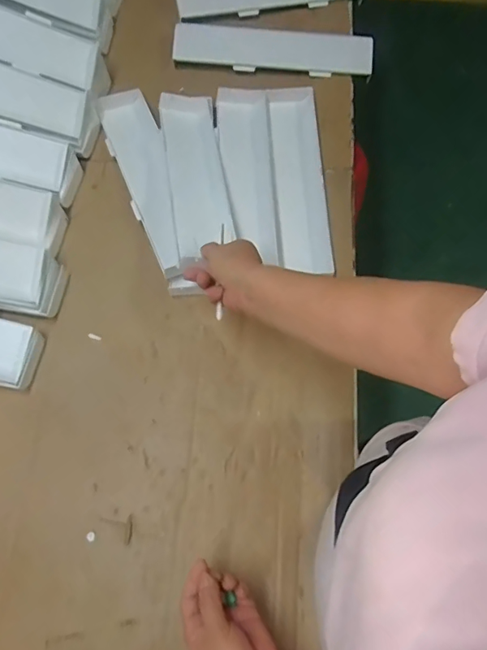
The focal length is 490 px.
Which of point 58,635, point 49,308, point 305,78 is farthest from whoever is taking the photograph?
point 305,78

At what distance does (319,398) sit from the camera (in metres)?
0.616

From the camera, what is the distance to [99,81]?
766mm

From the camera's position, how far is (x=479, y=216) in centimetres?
163.9

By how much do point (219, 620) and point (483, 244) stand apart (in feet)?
4.758

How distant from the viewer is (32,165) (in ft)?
2.284

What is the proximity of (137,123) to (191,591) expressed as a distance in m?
0.645

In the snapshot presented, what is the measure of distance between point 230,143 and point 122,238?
0.216 metres

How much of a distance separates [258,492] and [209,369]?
168 millimetres

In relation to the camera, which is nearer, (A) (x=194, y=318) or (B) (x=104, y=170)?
(A) (x=194, y=318)

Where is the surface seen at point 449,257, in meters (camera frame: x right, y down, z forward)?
(0.662, -0.218, 1.566)

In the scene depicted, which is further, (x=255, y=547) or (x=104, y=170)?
(x=104, y=170)

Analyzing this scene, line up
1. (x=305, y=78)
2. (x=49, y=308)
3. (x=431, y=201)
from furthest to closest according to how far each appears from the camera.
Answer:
(x=431, y=201), (x=305, y=78), (x=49, y=308)

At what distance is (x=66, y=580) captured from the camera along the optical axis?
0.551 metres

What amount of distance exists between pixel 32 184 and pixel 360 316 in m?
0.533

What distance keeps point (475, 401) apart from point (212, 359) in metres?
0.428

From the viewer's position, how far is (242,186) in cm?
70.6

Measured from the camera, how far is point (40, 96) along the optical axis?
27.46 inches

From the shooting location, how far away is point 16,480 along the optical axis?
587 millimetres

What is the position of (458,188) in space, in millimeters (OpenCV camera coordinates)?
(723, -458, 1639)

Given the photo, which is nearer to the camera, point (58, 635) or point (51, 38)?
point (58, 635)

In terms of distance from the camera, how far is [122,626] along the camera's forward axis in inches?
21.07

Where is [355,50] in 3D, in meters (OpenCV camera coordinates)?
(0.183, -0.450, 0.800)
